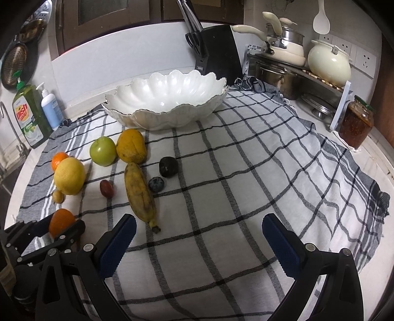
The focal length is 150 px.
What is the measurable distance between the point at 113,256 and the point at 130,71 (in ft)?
1.787

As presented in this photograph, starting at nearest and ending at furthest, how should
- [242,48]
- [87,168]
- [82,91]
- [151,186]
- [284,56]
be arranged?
[151,186]
[87,168]
[284,56]
[82,91]
[242,48]

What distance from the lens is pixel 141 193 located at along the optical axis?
16.4 centimetres

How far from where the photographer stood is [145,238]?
0.485 ft

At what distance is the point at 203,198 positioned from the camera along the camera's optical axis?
186 mm

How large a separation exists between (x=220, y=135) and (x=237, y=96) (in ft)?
0.718

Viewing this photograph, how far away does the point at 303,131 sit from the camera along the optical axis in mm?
284

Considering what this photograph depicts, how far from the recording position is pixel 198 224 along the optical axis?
0.528 feet

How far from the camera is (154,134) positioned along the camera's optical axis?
286 mm

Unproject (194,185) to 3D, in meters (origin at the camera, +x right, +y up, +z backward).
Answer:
(-0.003, -0.033, -0.201)

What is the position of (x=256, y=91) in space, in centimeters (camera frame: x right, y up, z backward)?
(20.0, 23.7, -45.0)

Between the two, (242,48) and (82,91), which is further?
(242,48)

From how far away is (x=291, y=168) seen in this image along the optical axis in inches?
8.51

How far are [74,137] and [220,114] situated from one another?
1.250ft

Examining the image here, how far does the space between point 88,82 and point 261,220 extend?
612 millimetres

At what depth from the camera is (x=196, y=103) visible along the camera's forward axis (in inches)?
14.43

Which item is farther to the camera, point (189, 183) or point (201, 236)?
point (189, 183)
